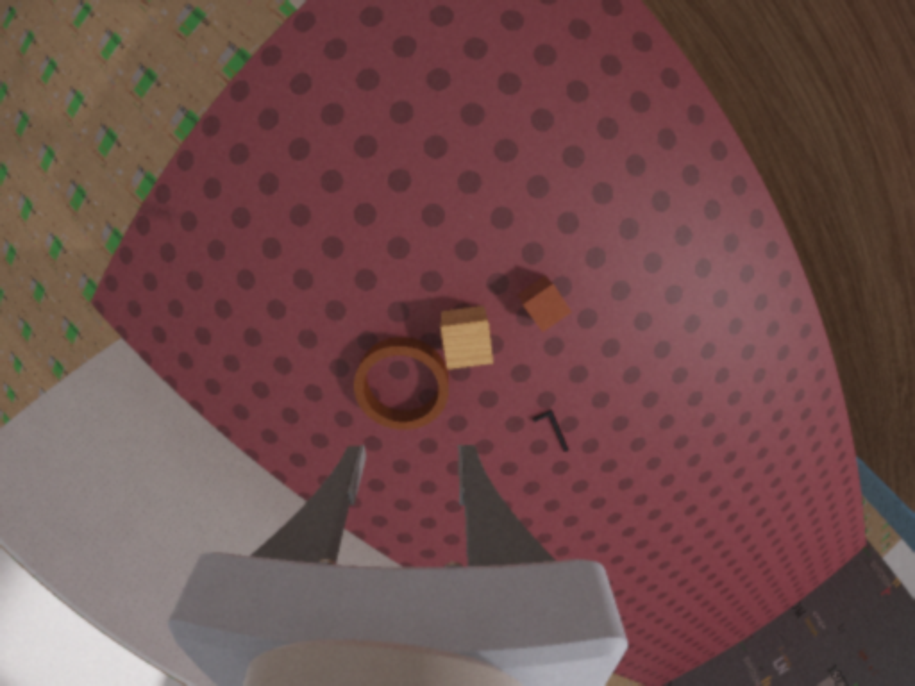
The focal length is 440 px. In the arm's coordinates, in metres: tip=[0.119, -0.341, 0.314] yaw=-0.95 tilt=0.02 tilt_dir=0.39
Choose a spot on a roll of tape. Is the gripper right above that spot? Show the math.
Roll of tape: at (392, 413)
Where the gripper would land: (431, 283)
Error right in the picture ≈ -0.047 m
Error up in the picture ≈ -0.137 m
Picture right, in the arm's axes = (cos(yaw), sin(yaw)) = (cos(-0.95), sin(-0.95)) = (0.582, -0.813)
Picture up, in the arm's axes = (-sin(yaw), cos(yaw)) = (0.813, 0.582)
Move = error right × picture right + error up × picture up = -0.047 × (0.582, -0.813) + (-0.137) × (0.813, 0.582) = (-0.139, -0.042) m
Target = tip + move = (0.119, -0.341) + (-0.139, -0.042) = (-0.020, -0.383) m
Distance to move = √((-0.139)² + (-0.042)²) = 0.145 m
Lined up (within 0.02 m)? 0.145 ≥ 0.02, so no
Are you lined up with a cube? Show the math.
Cube: at (465, 336)
Where the gripper would land: (431, 283)
Error right in the picture ≈ 0.031 m
Error up in the picture ≈ -0.039 m
Picture right, in the arm's axes = (cos(yaw), sin(yaw)) = (cos(-0.95), sin(-0.95)) = (0.582, -0.813)
Picture up, in the arm's axes = (-sin(yaw), cos(yaw)) = (0.813, 0.582)
Move = error right × picture right + error up × picture up = 0.031 × (0.582, -0.813) + (-0.039) × (0.813, 0.582) = (-0.014, -0.048) m
Target = tip + move = (0.119, -0.341) + (-0.014, -0.048) = (0.105, -0.389) m
Distance to move = √((-0.014)² + (-0.048)²) = 0.050 m
Lined up (within 0.02 m)? 0.050 ≥ 0.02, so no
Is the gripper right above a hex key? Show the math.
Hex key: at (554, 426)
Where the gripper would land: (431, 283)
Error right in the picture ≈ 0.130 m
Error up in the picture ≈ -0.163 m
Picture right, in the arm's axes = (cos(yaw), sin(yaw)) = (cos(-0.95), sin(-0.95)) = (0.582, -0.813)
Picture up, in the arm's axes = (-sin(yaw), cos(yaw)) = (0.813, 0.582)
Move = error right × picture right + error up × picture up = 0.130 × (0.582, -0.813) + (-0.163) × (0.813, 0.582) = (-0.057, -0.201) m
Target = tip + move = (0.119, -0.341) + (-0.057, -0.201) = (0.062, -0.542) m
Distance to move = √((-0.057)² + (-0.201)²) = 0.209 m
Lined up (within 0.02 m)? 0.209 ≥ 0.02, so no
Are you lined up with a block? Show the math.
Block: at (544, 302)
Where the gripper would land: (431, 283)
Error right in the picture ≈ 0.103 m
Error up in the picture ≈ -0.012 m
Picture right, in the arm's axes = (cos(yaw), sin(yaw)) = (cos(-0.95), sin(-0.95)) = (0.582, -0.813)
Picture up, in the arm's axes = (-sin(yaw), cos(yaw)) = (0.813, 0.582)
Move = error right × picture right + error up × picture up = 0.103 × (0.582, -0.813) + (-0.012) × (0.813, 0.582) = (0.050, -0.091) m
Target = tip + move = (0.119, -0.341) + (0.050, -0.091) = (0.169, -0.432) m
Distance to move = √(0.050² + (-0.091)²) = 0.104 m
Lined up (within 0.02 m)? 0.104 ≥ 0.02, so no
